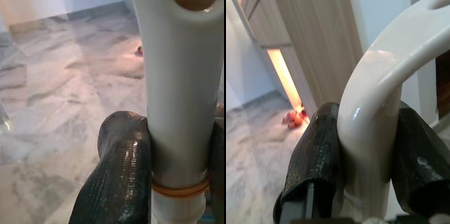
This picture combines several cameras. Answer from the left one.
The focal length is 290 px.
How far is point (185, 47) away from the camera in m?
0.063

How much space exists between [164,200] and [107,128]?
0.036m

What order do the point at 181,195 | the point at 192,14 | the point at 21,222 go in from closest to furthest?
the point at 192,14
the point at 181,195
the point at 21,222

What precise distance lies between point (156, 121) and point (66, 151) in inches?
49.11

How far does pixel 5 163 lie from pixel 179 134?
1346 mm

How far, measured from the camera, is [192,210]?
0.338 ft

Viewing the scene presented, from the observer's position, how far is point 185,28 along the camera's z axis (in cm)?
6.0

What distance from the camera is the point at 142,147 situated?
3.00 inches

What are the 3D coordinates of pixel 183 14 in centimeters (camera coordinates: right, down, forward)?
(1.5, -2.0, 5.9)

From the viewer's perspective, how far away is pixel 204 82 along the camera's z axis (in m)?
0.071

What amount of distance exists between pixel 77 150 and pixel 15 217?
349 mm

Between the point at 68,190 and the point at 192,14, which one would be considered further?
the point at 68,190

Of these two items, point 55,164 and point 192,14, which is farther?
point 55,164

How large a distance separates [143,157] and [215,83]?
27 millimetres

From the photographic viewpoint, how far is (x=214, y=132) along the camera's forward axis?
83 millimetres

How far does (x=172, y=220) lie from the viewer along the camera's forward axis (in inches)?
4.16

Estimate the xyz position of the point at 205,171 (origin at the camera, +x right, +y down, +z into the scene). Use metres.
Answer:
(0.030, 0.019, 0.092)

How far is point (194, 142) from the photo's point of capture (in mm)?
80

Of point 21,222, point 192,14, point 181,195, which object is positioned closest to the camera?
point 192,14

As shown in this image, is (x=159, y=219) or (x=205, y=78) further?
(x=159, y=219)

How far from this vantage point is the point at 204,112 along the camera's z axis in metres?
0.075

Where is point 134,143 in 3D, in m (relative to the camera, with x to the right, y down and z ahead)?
(0.006, 0.008, 0.077)
